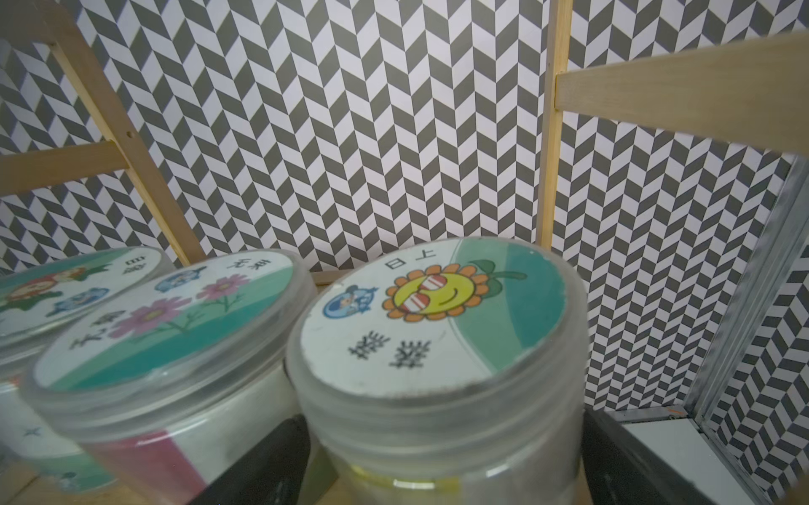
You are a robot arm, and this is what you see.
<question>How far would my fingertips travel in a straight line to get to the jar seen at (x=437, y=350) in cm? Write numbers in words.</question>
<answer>four centimetres</answer>
